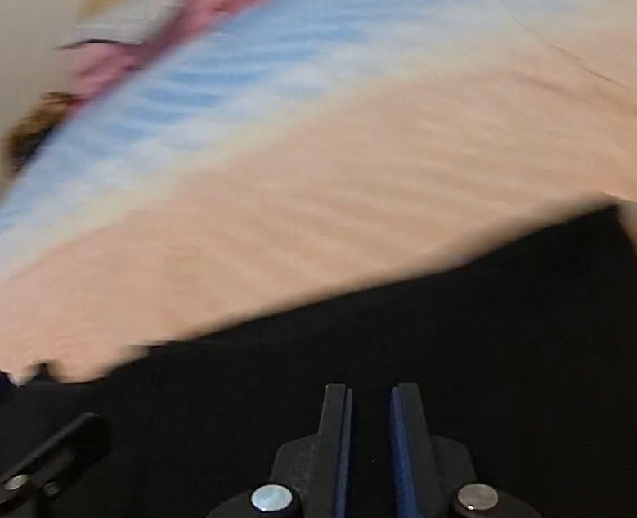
I need to know if the surface at (x=40, y=7) is closer than 30in to the camera. Answer: No
From this vantage point, how far off is the surface at (x=85, y=353)? Answer: 14.2in
Distance of the surface at (x=439, y=87) from the lens? Answer: 15.6in
How far into the scene is the surface at (x=196, y=144), counting from the camera? Answer: 23.2in
Taking depth into account, what's the distance between the surface at (x=233, y=517) and the surface at (x=85, y=353)? Answer: 13.3in
Looking at this photo, what's the depth of the surface at (x=93, y=123)? Answer: 43.1in
The surface at (x=233, y=517) and the surface at (x=68, y=276): which is further from the camera? Answer: The surface at (x=68, y=276)
